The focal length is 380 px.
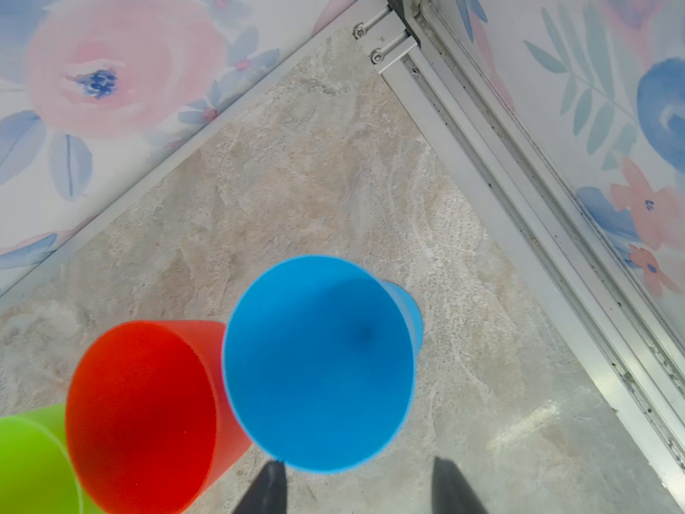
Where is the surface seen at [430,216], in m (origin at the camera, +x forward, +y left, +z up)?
(0.315, -0.073, 0.031)

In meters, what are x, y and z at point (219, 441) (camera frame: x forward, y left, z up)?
(0.168, 0.053, -0.075)

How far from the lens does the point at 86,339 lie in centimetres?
38.9

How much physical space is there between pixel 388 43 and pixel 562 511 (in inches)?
15.22

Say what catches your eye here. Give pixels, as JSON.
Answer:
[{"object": "blue standing glass", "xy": [320, 362]}]

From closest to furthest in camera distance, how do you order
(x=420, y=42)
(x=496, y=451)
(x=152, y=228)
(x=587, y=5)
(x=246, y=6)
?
(x=587, y=5) → (x=496, y=451) → (x=246, y=6) → (x=420, y=42) → (x=152, y=228)

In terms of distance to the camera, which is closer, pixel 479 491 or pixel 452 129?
pixel 479 491

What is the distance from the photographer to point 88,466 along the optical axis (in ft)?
0.609

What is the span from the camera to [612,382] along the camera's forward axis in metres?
0.281

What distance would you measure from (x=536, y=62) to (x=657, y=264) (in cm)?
16.4

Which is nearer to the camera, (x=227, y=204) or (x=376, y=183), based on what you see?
(x=376, y=183)

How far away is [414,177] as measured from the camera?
1.053 feet

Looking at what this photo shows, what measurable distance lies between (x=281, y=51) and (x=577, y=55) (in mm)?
255

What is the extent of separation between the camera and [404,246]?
1.045 feet

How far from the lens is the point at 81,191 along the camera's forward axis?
382 mm

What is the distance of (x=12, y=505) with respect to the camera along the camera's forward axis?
0.220 meters

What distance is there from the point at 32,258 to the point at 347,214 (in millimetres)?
344

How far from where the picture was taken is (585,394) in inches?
10.85
